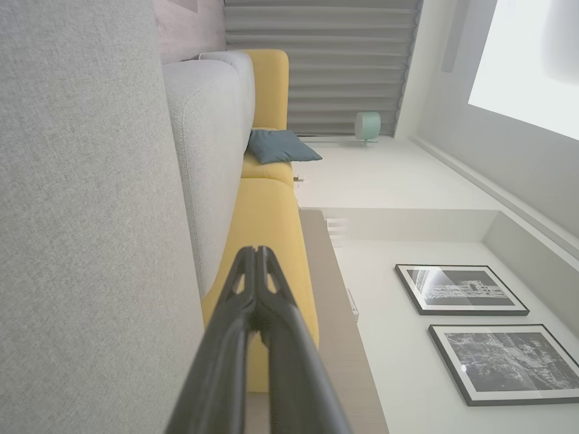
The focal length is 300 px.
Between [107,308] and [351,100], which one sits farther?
[351,100]

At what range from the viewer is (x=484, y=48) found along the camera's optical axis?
2.741 metres

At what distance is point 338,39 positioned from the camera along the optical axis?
3367mm

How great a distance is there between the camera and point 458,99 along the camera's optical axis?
3136 mm

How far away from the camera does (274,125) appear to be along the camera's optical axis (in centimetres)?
280.9

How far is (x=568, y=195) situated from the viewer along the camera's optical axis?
199.1 centimetres

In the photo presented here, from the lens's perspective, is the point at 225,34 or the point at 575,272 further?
the point at 225,34

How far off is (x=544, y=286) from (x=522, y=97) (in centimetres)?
147.0

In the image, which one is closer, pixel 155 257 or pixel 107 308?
pixel 107 308

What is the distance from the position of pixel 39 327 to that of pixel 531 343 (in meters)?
1.962

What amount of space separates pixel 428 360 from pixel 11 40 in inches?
66.78

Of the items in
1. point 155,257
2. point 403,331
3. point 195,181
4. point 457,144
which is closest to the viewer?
point 155,257

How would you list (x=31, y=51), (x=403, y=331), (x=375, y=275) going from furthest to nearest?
(x=375, y=275), (x=403, y=331), (x=31, y=51)

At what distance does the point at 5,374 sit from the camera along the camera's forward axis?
124 millimetres

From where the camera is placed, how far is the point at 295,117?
377.1cm

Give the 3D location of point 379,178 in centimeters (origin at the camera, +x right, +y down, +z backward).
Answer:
(77.4, -33.2, -269.9)

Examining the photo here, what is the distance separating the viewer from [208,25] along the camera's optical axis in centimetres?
234.0

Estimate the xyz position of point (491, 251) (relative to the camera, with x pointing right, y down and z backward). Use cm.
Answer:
(141.2, 24.2, -219.8)

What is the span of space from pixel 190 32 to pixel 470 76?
261.0cm

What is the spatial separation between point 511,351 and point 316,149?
2.494 meters

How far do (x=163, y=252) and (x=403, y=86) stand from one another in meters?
3.977

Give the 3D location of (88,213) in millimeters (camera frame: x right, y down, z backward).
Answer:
(-138, -3, -188)

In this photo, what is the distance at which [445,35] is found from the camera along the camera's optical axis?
3403 millimetres
